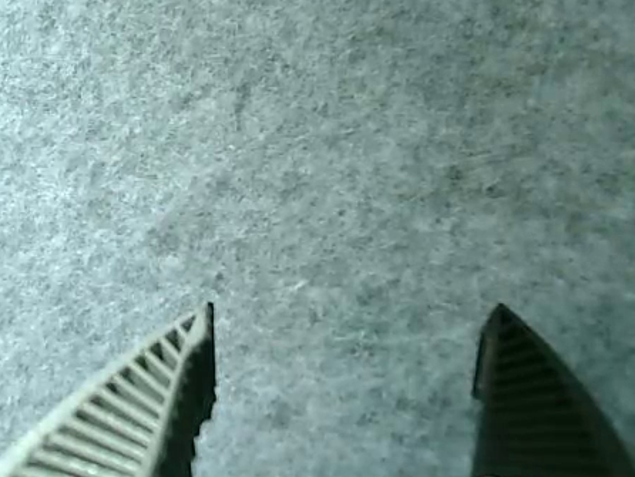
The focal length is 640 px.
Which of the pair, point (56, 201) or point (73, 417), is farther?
point (56, 201)

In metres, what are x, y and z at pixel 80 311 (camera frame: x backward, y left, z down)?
(-0.185, 0.069, 0.021)

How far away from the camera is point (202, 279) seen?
0.581 ft

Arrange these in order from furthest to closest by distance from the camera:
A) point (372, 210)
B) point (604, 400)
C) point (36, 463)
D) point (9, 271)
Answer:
point (9, 271) > point (372, 210) > point (604, 400) > point (36, 463)

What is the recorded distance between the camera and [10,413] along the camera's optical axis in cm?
18.1

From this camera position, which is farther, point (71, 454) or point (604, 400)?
point (604, 400)

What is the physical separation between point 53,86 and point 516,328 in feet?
0.56

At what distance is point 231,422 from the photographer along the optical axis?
163mm

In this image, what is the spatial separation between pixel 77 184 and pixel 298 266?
0.262ft

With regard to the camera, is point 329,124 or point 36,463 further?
point 329,124

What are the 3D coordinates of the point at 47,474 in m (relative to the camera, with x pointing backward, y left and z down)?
(-0.082, 0.035, 0.030)

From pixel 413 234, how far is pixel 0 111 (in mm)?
151

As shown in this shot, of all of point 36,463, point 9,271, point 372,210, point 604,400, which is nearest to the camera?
point 36,463

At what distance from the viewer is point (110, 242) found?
0.19 metres

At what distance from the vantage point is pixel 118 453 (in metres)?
0.09

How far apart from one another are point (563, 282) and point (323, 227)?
0.196 ft

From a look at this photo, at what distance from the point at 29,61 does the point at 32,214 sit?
2.36 inches

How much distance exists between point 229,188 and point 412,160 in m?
0.05

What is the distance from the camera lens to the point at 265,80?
0.19 meters

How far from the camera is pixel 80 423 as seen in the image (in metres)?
0.09

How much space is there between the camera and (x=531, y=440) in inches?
3.59

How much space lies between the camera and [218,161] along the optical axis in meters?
0.19

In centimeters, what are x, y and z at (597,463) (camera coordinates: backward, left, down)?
(-8.7, -3.6, 2.9)
